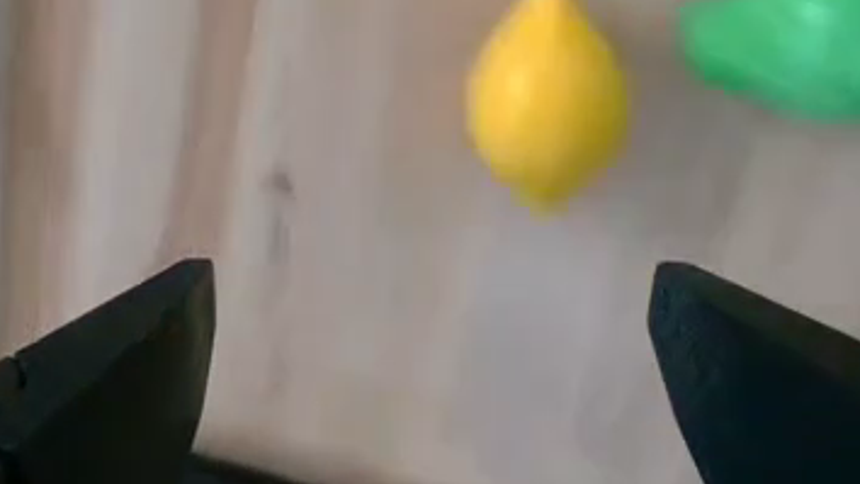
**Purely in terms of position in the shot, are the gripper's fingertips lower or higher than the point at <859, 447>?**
In the shot, the gripper's fingertips appear higher than the point at <859, 447>.

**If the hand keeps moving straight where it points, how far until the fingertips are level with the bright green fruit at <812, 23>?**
About 0.086 meters along the axis.

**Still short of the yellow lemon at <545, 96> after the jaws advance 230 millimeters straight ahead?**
No

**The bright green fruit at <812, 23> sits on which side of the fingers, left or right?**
Right!

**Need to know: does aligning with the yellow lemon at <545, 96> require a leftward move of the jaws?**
No

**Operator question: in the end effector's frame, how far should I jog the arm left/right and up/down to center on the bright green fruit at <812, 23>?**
Go 0.090 meters to the right and 0.024 meters up.

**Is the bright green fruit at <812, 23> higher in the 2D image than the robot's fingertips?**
Yes.

